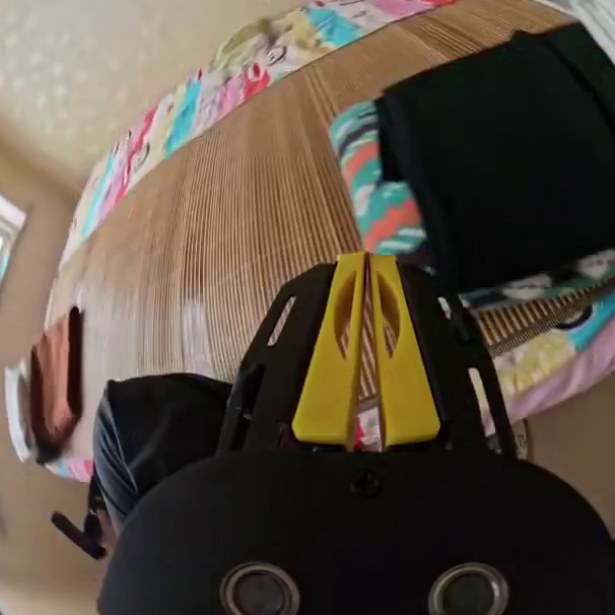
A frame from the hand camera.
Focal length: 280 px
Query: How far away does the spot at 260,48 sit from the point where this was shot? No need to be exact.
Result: 110 centimetres
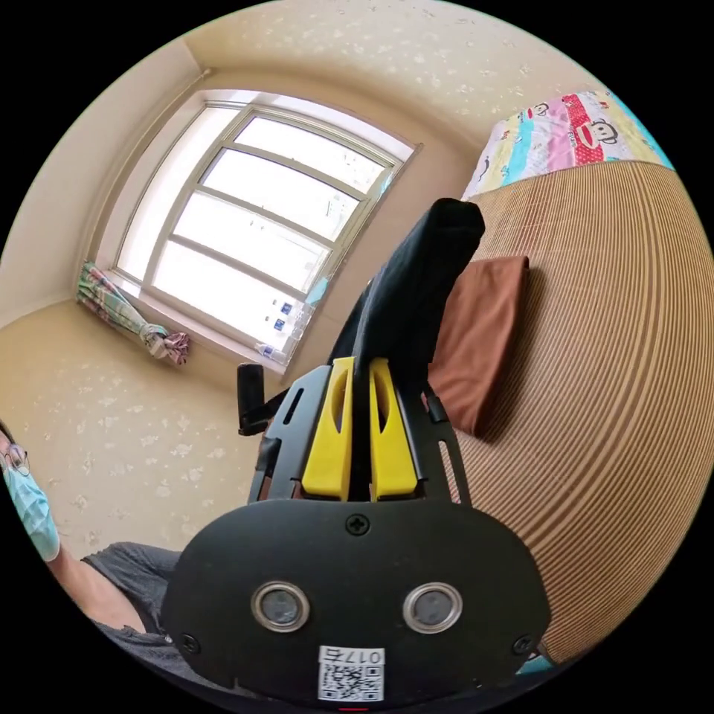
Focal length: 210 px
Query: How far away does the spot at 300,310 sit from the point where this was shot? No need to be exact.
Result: 165 centimetres
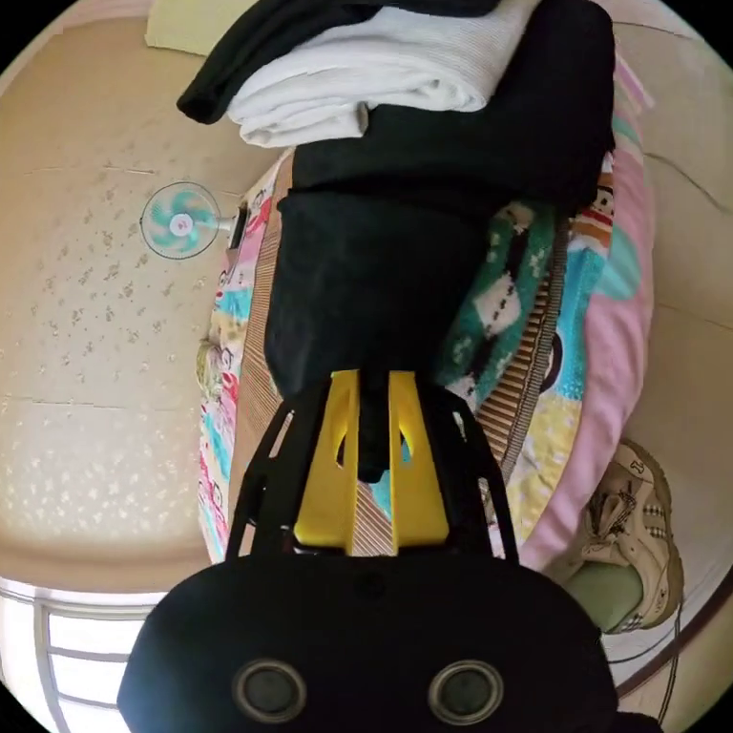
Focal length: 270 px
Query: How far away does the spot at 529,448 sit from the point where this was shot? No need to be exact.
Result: 27 centimetres
